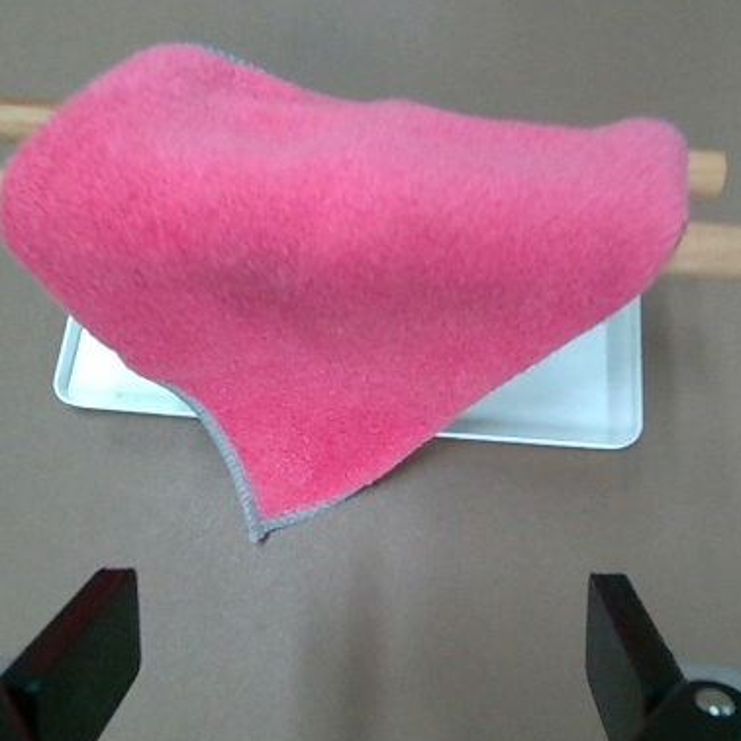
### Hey, the gripper's getting a bit close to the small white tray at [579, 398] — which way should it scoot sideways to back off?
left

### As pictured, is the magenta-red cloth at [326, 267] to the left or the right of the gripper fingers?
left

### camera-relative depth of the small white tray at [579, 398] versus the magenta-red cloth at [326, 267]: closer or farther?
farther

### With the magenta-red cloth at [326, 267] as the fixed target, is the small white tray at [579, 398] moved down or up in the image?
up

